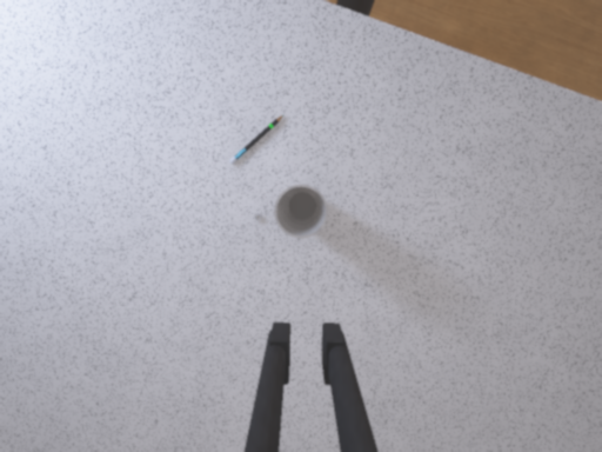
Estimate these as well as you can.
Q: Estimate depth: the pencil at (255, 139). [metres]
A: 0.488m.
Q: Has the cup at (301, 211) got more than 1m of space between it and the camera?
A: No.
Q: Pixel (575, 381) is how far from the camera (metres)?
A: 0.537m.
Q: For this image, determine the depth of pixel (179, 4). [metres]
A: 0.471m.
Q: Work out how far pixel (597, 74) is from the camera's viewpoint. [metres]
A: 1.318m.
Q: depth of pixel (28, 26)
[metres]
A: 0.480m.
